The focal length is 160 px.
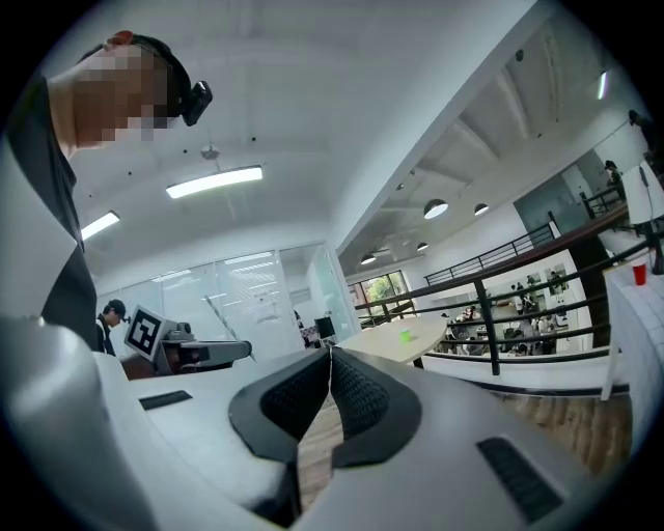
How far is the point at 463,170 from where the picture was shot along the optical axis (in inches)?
139.45

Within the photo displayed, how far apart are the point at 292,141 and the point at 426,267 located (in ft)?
25.256

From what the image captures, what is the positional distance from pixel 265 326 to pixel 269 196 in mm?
2408

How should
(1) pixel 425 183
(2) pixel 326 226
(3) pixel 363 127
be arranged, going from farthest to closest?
(1) pixel 425 183, (2) pixel 326 226, (3) pixel 363 127

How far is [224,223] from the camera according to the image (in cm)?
248.6

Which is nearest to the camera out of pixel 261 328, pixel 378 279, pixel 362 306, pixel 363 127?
pixel 363 127

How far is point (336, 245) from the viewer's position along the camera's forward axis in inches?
114.45

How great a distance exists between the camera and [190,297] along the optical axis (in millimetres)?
1971

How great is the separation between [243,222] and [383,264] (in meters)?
5.070

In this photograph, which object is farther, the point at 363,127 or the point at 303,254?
the point at 303,254

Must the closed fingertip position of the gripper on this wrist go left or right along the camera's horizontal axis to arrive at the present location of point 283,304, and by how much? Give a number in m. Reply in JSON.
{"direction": "left", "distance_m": 0.763}

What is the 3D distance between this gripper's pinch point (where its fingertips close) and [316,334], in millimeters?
4290

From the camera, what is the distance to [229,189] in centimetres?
232.5

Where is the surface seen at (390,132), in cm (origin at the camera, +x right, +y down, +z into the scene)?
(56.5, -131.4, 118.9)

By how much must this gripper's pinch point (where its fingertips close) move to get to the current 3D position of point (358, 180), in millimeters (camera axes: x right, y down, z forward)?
(352, -1197, 1796)

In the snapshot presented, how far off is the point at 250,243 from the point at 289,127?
1950 millimetres

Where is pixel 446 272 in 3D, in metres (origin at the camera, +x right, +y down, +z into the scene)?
(5.209, 0.222, 6.222)

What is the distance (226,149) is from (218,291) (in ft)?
7.147

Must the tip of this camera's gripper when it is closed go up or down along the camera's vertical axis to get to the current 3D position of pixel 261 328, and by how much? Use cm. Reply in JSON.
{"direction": "down", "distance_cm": 87.5}

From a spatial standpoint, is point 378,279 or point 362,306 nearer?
point 362,306

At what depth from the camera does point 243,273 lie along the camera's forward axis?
2.336m

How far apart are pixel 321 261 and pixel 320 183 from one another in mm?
1614

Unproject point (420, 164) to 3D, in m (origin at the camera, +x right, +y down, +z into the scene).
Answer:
(2.180, -2.547, 3.157)

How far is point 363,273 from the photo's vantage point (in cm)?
603.6

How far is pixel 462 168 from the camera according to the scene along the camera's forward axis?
11.394 feet

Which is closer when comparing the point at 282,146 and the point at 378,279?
the point at 282,146

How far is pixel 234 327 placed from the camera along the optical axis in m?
2.061
